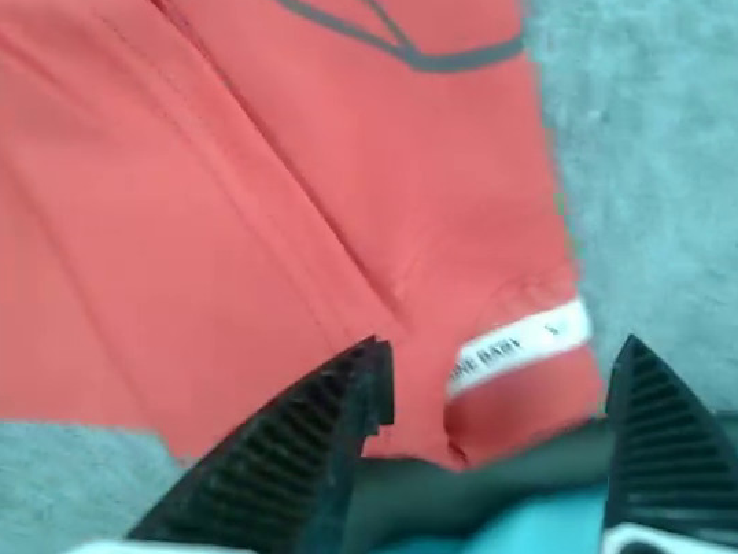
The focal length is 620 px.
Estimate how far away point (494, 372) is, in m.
0.182
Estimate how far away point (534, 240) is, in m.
0.169
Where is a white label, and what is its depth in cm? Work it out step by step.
Location: (521, 346)
Endpoints: (452, 371), (590, 317)
Size in the image = sqrt((590 - 452)^2 + (371 - 317)^2) = 148 px
Real size: about 4.3 cm
Depth = focal length * real size / size in the image = 620 * 4.3 / 148 = 18.0 cm
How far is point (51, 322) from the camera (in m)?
0.186
